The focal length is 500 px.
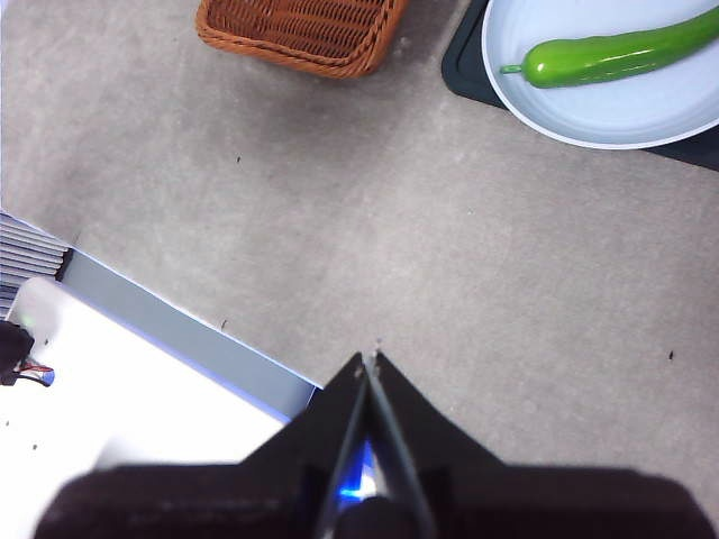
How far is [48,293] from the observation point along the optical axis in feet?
1.790

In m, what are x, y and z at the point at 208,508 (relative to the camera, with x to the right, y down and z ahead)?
(-0.017, 0.025, 0.053)

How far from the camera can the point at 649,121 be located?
0.347m

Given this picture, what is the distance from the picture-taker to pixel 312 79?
467mm

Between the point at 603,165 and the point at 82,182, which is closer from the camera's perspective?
the point at 603,165

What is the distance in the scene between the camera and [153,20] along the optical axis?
1.842 feet

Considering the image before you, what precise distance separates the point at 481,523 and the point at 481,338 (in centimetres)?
32.1

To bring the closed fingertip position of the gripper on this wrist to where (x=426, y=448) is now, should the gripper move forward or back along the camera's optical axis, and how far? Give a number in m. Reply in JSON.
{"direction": "back", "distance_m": 0.050}

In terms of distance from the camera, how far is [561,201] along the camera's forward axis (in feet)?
1.198

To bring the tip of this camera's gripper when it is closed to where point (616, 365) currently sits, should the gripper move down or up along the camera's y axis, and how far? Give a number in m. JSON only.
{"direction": "down", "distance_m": 0.038}

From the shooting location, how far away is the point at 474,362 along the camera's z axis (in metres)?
0.365

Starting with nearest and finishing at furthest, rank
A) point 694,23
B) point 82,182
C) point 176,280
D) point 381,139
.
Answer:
point 694,23 < point 381,139 < point 176,280 < point 82,182

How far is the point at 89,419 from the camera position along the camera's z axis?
0.486 meters

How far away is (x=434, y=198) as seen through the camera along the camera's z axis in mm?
401

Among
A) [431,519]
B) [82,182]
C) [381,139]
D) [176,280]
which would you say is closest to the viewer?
[431,519]

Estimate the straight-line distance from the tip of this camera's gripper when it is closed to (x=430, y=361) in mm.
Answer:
251

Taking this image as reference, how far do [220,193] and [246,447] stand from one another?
0.231 metres

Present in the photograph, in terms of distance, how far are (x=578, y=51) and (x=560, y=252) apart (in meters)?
0.137

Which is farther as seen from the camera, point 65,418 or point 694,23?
point 65,418

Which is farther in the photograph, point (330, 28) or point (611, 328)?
point (330, 28)

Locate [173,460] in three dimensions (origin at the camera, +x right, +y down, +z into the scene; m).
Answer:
(-0.172, 0.170, 0.449)

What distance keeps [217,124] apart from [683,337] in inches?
16.97

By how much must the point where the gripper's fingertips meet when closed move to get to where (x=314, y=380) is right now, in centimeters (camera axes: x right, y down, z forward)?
(-4.4, 6.5, 27.4)

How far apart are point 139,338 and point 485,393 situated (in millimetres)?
328

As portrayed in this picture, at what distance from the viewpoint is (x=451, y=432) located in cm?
8.9

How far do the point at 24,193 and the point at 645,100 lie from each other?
0.634 m

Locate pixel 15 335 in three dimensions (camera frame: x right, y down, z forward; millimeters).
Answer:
(-368, 70, 529)
